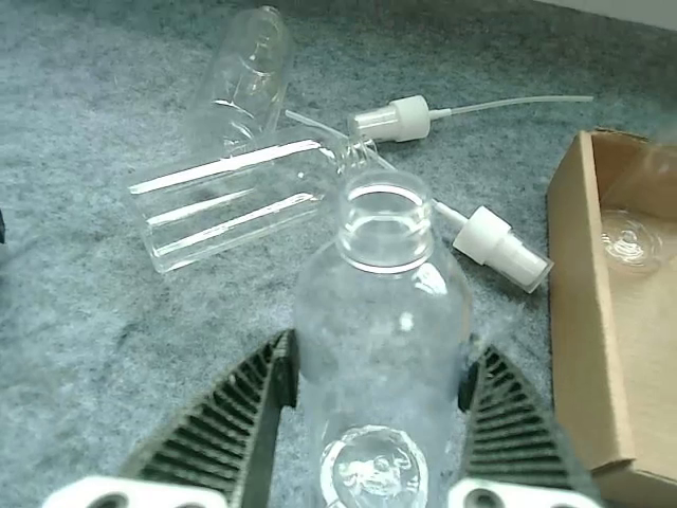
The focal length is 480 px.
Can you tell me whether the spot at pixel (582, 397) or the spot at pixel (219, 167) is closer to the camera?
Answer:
the spot at pixel (582, 397)
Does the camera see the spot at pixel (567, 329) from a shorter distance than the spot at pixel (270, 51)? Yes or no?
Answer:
yes
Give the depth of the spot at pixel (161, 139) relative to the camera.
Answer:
25.7 cm
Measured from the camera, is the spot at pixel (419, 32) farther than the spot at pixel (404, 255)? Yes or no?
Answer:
yes
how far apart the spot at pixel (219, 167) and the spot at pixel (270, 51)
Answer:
13.8 cm
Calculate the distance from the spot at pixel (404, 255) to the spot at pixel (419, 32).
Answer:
29.2 cm
